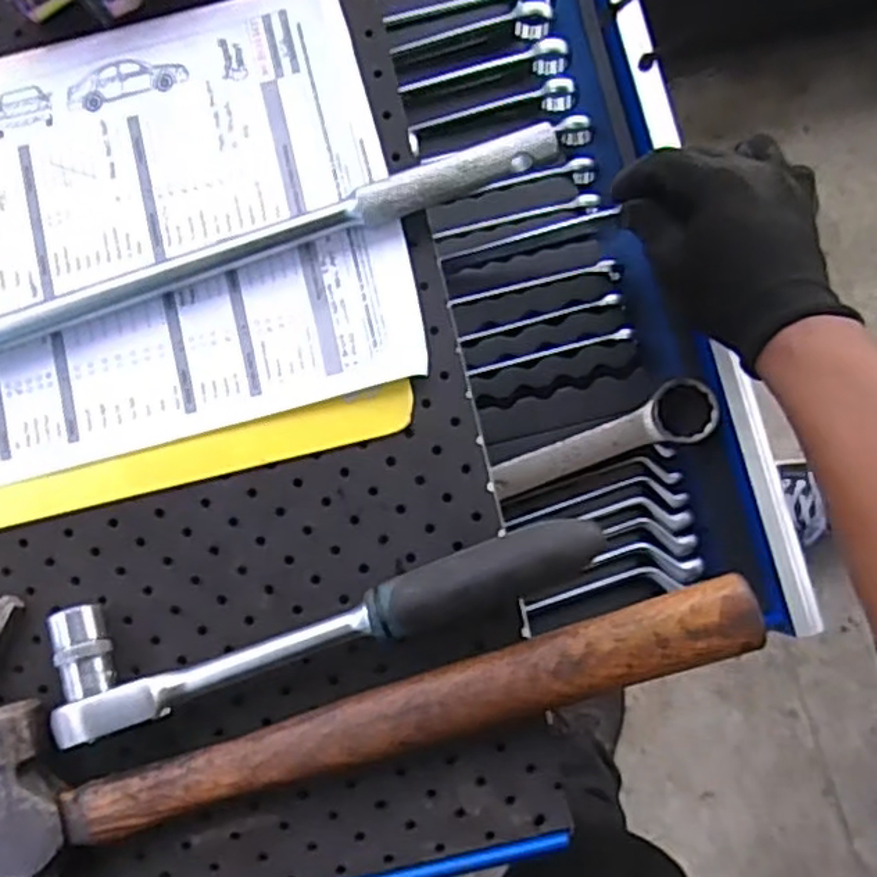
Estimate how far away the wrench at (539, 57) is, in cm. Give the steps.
Opposite edges: (401, 94), (565, 41)
True span across the view ~ 11.9 cm
Span in pixels = sqrt((565 - 401)**2 + (94 - 41)**2) = 172 px
Focal length ~ 820 px
Depth = focal length * true span / span in pixels = 820 * 11.9 / 172 = 56.7 cm
